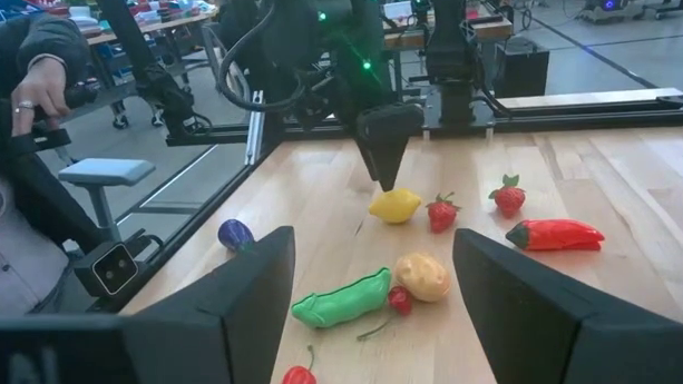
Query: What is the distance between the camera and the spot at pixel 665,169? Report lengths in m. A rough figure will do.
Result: 0.46
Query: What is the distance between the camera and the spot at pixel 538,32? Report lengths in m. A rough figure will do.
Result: 5.00
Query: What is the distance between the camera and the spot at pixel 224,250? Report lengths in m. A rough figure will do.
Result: 0.45
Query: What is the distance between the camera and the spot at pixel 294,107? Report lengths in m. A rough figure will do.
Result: 0.35
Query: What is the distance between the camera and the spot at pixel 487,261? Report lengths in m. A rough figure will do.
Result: 0.08
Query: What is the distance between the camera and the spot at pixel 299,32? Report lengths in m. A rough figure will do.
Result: 0.30
